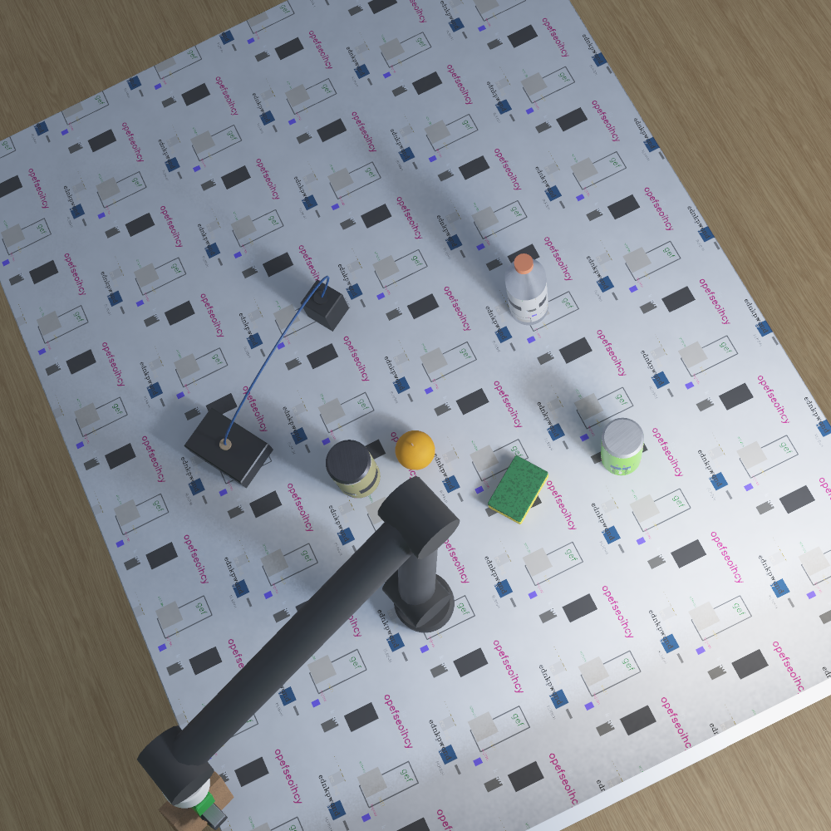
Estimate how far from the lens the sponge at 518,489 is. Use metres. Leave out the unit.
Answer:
2.15
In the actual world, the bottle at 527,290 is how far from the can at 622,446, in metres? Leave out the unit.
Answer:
0.29
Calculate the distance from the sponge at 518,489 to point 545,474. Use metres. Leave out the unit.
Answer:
0.05
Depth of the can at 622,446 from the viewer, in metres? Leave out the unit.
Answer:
2.05
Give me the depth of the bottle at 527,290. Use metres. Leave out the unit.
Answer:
2.12
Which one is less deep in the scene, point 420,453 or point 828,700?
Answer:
point 420,453
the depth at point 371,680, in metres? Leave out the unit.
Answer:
2.12
